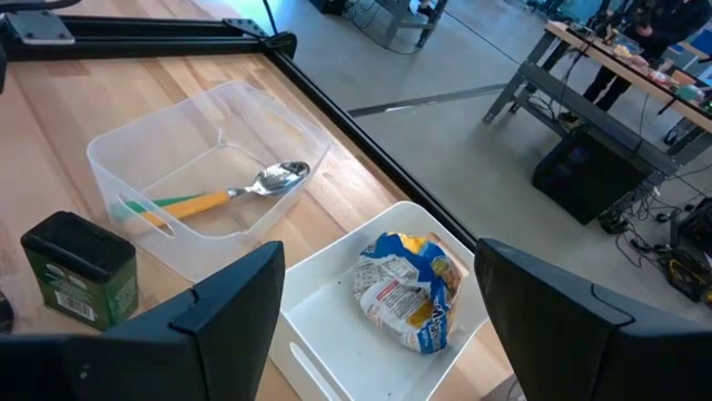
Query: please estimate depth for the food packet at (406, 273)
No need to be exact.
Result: about 31 centimetres
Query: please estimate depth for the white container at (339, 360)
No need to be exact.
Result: about 32 centimetres
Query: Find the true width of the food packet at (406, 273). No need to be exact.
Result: about 9 centimetres
